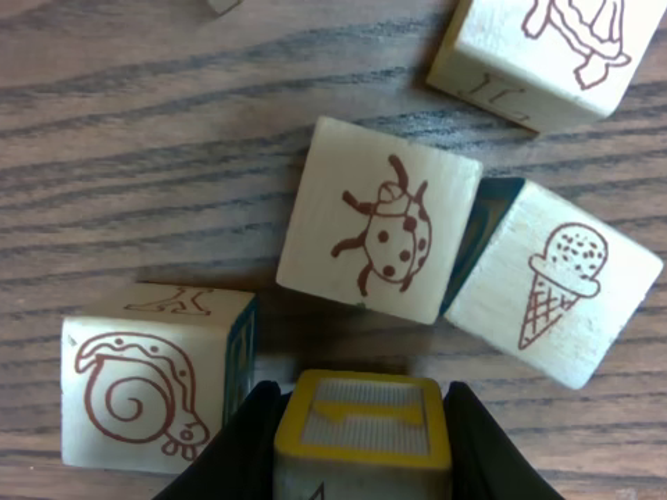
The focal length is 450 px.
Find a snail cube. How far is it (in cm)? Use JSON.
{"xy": [159, 345], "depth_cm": 8.1}
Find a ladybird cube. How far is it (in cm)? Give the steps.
Location: (386, 188)
Opposite edges: (355, 303), (402, 139)
Apparent size = √((402 - 355)² + (303 - 139)²) = 171 px
Real size ≈ 2.9 cm
Depth = focal length × real size / apparent size = 450 × 2.9 / 171 = 7.6 cm
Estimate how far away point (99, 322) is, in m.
0.081
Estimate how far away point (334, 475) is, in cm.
7.2
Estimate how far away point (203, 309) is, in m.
0.092
